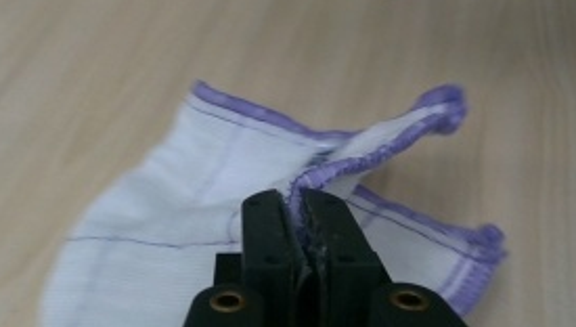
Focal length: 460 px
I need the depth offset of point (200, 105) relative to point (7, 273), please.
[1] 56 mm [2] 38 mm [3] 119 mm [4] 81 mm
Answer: [2]
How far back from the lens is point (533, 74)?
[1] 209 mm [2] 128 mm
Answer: [1]
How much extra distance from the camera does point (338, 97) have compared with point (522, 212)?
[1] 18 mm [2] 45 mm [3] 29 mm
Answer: [2]
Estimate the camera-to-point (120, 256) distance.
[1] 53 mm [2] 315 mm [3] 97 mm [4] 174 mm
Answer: [4]
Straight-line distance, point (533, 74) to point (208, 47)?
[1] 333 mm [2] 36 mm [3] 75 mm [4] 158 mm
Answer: [4]
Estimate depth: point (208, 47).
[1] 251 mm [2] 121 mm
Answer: [1]
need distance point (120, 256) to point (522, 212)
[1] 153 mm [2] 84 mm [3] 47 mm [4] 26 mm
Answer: [1]
